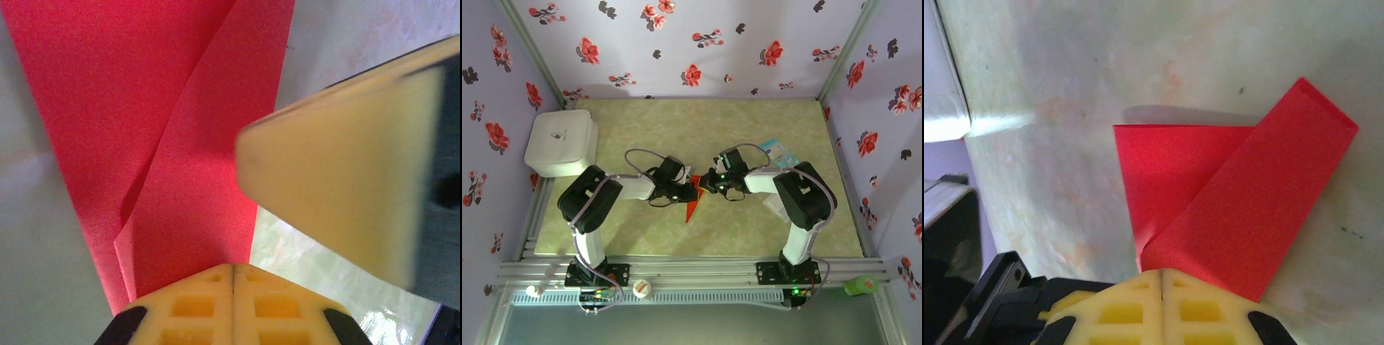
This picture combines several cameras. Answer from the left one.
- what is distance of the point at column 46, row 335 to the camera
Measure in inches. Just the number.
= 2.5
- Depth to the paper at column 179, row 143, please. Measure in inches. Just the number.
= 2.9
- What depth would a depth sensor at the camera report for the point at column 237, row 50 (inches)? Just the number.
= 3.2
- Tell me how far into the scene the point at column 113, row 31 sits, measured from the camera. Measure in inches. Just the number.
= 2.4
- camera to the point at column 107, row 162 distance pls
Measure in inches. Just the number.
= 2.5
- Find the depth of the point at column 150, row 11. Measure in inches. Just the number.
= 2.6
